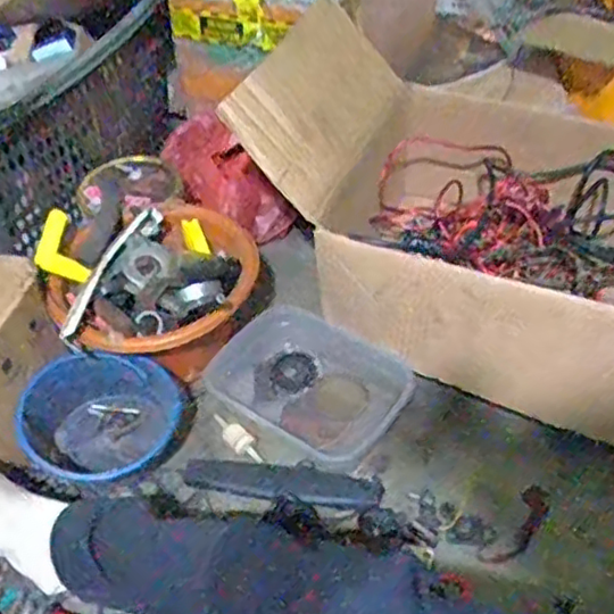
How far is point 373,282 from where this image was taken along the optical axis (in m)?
0.89

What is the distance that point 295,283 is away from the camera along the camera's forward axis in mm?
1165

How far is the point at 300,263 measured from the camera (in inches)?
46.03

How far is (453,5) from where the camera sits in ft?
5.46

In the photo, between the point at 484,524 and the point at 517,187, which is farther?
the point at 517,187

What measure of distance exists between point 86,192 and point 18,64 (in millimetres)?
186

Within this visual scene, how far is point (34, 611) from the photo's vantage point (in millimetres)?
786

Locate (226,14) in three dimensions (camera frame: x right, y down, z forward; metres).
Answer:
(-0.116, -0.426, 1.059)

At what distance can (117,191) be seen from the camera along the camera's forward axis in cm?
106.3

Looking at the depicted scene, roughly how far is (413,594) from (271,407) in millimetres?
306

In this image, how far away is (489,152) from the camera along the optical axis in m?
1.06

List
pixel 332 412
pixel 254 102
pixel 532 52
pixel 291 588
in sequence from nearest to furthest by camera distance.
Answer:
1. pixel 291 588
2. pixel 254 102
3. pixel 332 412
4. pixel 532 52

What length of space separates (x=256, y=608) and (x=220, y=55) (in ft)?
2.58

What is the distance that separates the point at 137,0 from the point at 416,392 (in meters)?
0.67

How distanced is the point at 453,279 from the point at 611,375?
9.66 inches

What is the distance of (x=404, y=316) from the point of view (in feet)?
2.96

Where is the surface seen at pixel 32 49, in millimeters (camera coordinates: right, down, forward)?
(-388, -364, 1040)

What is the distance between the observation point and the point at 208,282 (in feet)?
2.87

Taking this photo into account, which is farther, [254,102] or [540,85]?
[540,85]

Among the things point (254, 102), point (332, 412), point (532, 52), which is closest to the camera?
point (254, 102)

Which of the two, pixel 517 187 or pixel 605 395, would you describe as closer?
pixel 605 395

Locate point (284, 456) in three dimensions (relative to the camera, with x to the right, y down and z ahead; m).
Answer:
(-0.028, 0.189, 0.896)

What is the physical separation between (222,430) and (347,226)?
345 mm
